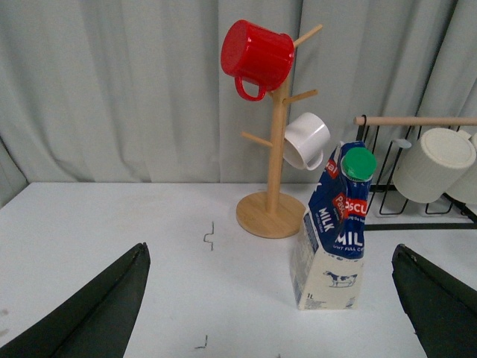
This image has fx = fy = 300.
Question: I'm teleoperating. How do I nudge the gripper in its own frame to get to the milk carton at pixel (329, 253) (centimetres)? Leave out the unit. Use signs: + is right and down and forward.
Answer: (8.2, 13.9, 14.4)

